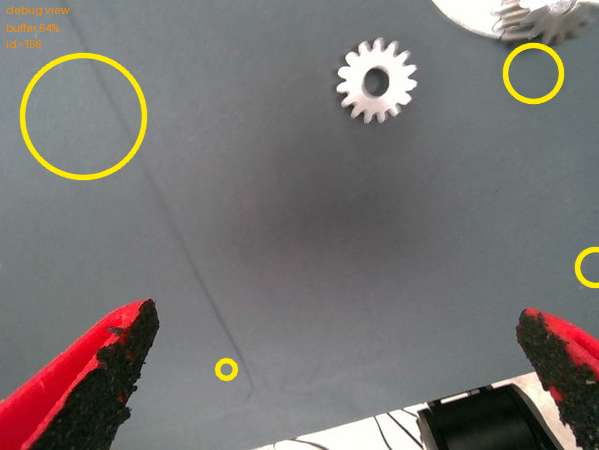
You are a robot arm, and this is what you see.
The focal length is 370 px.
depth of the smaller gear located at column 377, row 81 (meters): 0.209
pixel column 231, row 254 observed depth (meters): 0.265
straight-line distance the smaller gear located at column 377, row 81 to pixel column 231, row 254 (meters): 0.151
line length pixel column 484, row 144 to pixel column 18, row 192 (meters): 0.312
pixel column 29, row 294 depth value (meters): 0.265
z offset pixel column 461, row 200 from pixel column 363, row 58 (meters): 0.065
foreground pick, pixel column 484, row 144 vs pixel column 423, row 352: pixel column 484, row 144
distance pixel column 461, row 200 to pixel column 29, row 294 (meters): 0.322
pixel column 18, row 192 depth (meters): 0.238
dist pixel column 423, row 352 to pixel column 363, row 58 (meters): 0.241
